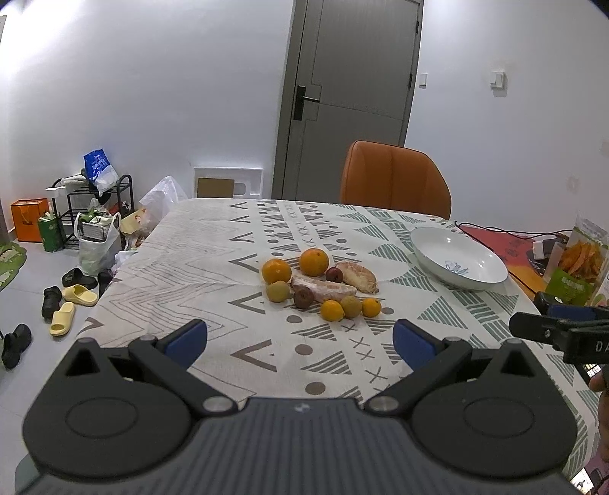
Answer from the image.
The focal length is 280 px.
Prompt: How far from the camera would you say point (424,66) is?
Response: 145.4 centimetres

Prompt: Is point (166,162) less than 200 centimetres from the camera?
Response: yes

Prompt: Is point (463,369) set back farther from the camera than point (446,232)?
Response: no

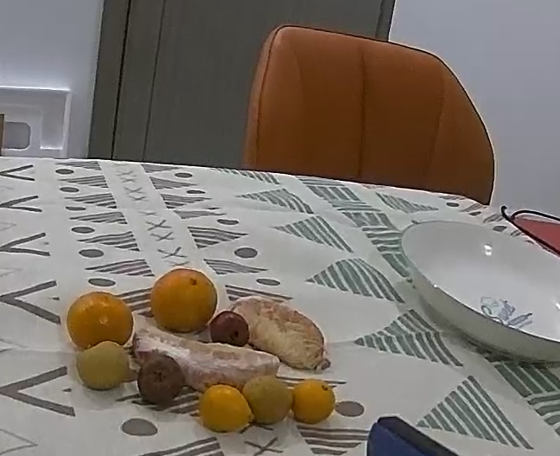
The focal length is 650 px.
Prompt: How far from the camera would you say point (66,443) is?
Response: 27.9 centimetres

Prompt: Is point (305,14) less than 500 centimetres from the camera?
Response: yes

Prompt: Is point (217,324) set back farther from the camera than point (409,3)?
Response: no

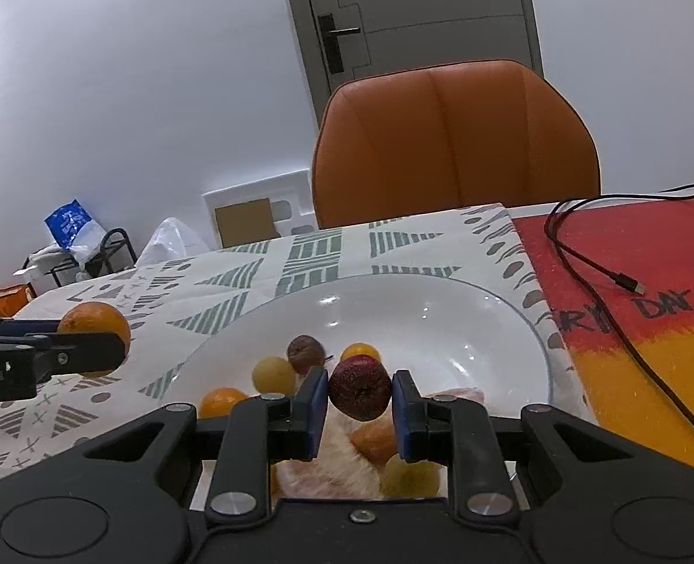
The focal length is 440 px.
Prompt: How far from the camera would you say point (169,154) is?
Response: 166.5 centimetres

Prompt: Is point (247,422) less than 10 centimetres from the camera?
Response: yes

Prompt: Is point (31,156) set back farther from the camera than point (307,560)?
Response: yes

